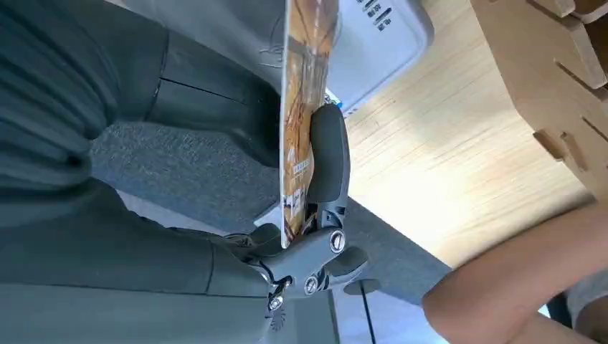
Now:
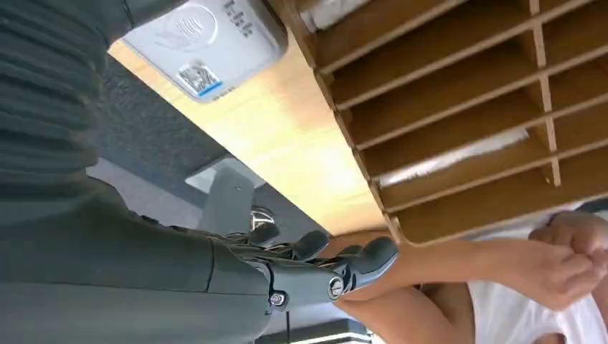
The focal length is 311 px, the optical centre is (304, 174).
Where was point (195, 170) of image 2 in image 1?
[262, 211]
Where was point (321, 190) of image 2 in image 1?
[444, 226]
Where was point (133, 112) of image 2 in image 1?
[199, 163]
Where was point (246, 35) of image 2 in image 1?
[383, 26]
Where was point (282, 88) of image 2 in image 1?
[407, 102]
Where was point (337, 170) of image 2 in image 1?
[468, 198]
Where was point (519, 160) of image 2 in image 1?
out of view
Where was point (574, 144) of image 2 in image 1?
out of view
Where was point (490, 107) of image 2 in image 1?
out of view
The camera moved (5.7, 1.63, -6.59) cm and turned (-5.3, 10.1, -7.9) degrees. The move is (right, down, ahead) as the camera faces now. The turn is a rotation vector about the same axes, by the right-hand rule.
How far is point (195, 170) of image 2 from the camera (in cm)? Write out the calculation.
In image 1: (262, 211)
Lens distortion: small
Corrected for the turn = (262, 211) rotated by (5.3, -10.1, 7.9) degrees = (202, 173)
Parallax in x = 202 − 195 = 7 px, too small to triangulate
Estimated depth ≈ 152.6 cm
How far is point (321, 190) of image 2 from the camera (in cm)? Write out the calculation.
In image 1: (444, 226)
Lens distortion: small
Corrected for the turn = (444, 226) rotated by (5.3, -10.1, 7.9) degrees = (375, 208)
Parallax in x = 375 − 321 = 54 px
Pixels from centre = 375 − 304 = 71 px
Depth = (focal length × move right − pixels from centre × move ahead) ÷ parallax = (311 × 5.7 − 71 × (-6.59)) ÷ 54 = (1772.7 − (-467.89)) ÷ 54 = 2240.59 ÷ 54 = 41.5 cm
